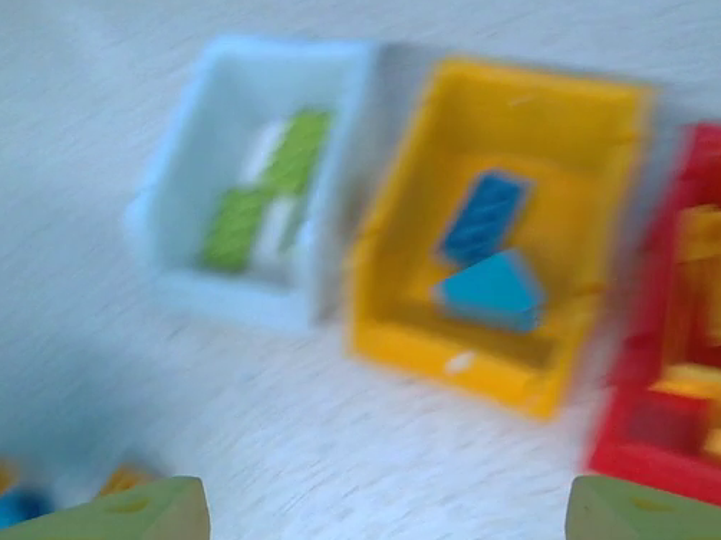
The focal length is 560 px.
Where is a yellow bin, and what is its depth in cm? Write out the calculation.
Position in the image: (569, 132)
Edge pixels: (440, 380), (548, 73)
Apparent size = sqrt((548 - 440)^2 + (380 - 73)^2) = 325 px
Actual size ≈ 17.9 cm
Distance from the camera = focal length * actual size / apparent size = 560 * 17.9 / 325 = 30.8 cm
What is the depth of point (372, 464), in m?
0.326
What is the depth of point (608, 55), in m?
0.401
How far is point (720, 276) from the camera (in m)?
0.291
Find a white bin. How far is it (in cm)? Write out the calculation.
Position in the image: (253, 82)
Edge pixels: (212, 317), (302, 41)
Apparent size = sqrt((302 - 212)^2 + (317 - 41)^2) = 290 px
Actual size ≈ 18.5 cm
Distance from the camera = focal length * actual size / apparent size = 560 * 18.5 / 290 = 35.7 cm
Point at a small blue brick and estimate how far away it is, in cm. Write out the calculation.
Position in the image: (493, 204)
Edge pixels: (463, 206), (507, 230)
Apparent size = sqrt((507 - 463)^2 + (230 - 206)^2) = 50 px
Actual size ≈ 3.1 cm
Distance from the camera = focal length * actual size / apparent size = 560 * 3.1 / 50 = 34.7 cm
